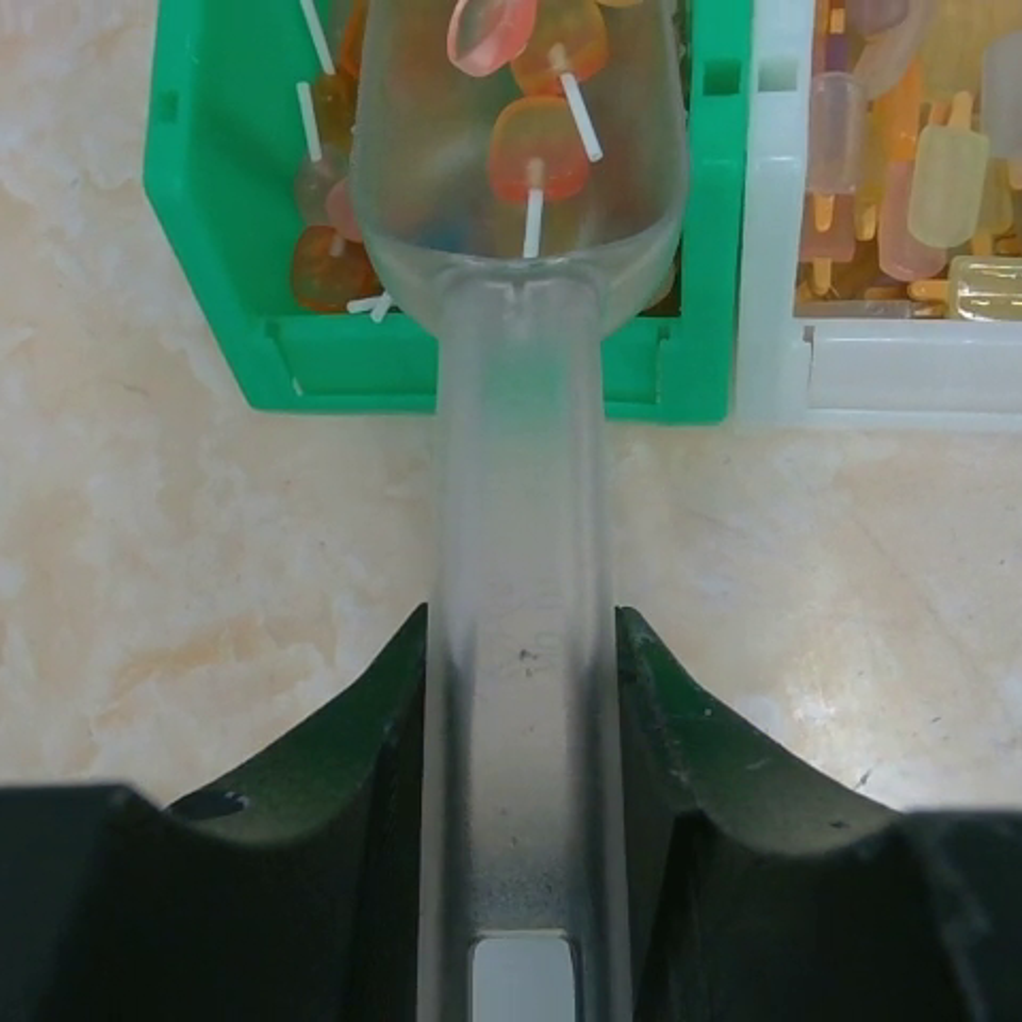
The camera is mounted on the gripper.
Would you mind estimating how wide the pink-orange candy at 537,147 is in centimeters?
1.5
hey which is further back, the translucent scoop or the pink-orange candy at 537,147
pink-orange candy
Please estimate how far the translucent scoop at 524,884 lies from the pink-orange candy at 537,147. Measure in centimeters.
10.8
